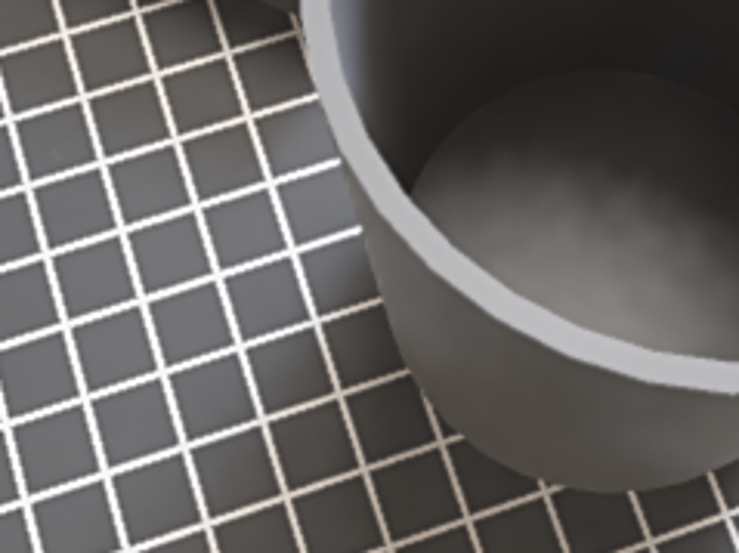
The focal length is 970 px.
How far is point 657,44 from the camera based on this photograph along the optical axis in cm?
19.4

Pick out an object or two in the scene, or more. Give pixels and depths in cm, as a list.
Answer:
- mug (718, 91): 19.8 cm

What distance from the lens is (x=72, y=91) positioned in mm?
221

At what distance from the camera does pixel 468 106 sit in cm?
20.1

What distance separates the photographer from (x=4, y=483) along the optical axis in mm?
195

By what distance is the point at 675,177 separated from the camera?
196mm

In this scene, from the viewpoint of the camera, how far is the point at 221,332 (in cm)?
20.0

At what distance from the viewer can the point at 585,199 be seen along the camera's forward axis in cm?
19.7
